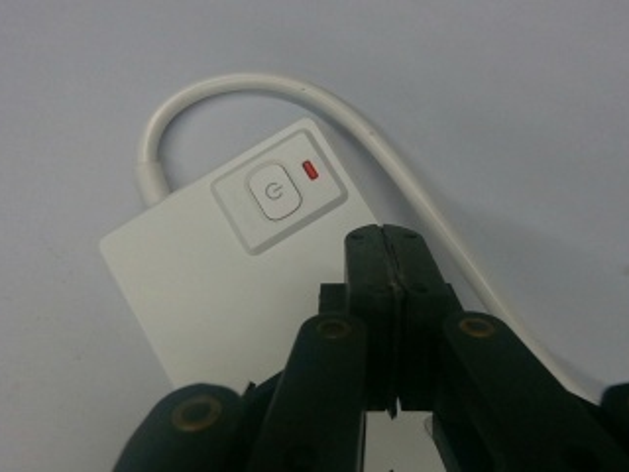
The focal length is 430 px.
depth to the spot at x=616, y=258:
15 centimetres
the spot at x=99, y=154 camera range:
18 centimetres
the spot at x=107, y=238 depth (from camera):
15 centimetres
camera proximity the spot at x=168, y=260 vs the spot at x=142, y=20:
the spot at x=168, y=260
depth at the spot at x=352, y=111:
16 centimetres
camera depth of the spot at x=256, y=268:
14 centimetres
